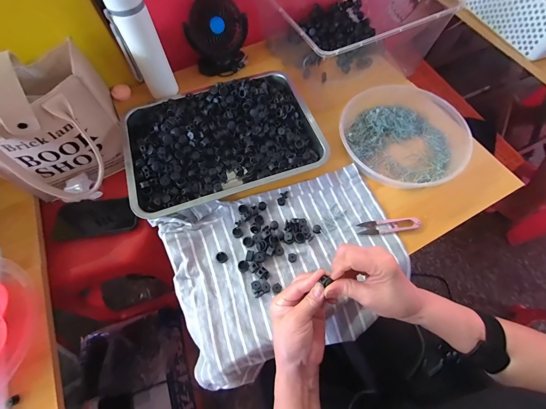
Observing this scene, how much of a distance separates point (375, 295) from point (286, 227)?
0.175 meters

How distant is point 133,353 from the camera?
2.143 ft

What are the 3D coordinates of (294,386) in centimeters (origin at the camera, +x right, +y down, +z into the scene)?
(2.5, 21.7, 32.4)

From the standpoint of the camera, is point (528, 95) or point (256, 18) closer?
point (256, 18)

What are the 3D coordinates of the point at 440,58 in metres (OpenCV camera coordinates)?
(0.772, -0.677, 1.252)

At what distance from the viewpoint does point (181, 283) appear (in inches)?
16.50

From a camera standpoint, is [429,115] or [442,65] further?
[442,65]

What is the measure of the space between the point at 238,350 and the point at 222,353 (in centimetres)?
2.3

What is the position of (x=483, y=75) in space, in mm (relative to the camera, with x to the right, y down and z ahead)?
(909, -558, 1170)

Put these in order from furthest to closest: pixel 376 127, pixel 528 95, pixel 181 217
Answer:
pixel 528 95 → pixel 376 127 → pixel 181 217

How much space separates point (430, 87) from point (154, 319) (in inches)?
42.86

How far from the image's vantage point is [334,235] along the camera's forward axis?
445 mm

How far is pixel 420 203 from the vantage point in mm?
471

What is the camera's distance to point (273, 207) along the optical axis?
468 millimetres

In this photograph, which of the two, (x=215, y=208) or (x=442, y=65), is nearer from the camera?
(x=215, y=208)

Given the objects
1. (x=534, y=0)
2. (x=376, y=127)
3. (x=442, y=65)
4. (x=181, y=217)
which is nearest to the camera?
(x=181, y=217)

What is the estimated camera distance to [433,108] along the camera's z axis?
0.530 meters

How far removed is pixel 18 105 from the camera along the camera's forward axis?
0.387 m

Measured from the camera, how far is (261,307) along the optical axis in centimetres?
40.1

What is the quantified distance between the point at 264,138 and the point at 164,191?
20.8 centimetres

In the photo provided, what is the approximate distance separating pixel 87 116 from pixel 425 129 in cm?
61.9

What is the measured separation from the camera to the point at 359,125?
531 millimetres

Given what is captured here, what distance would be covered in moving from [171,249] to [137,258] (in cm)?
15.9
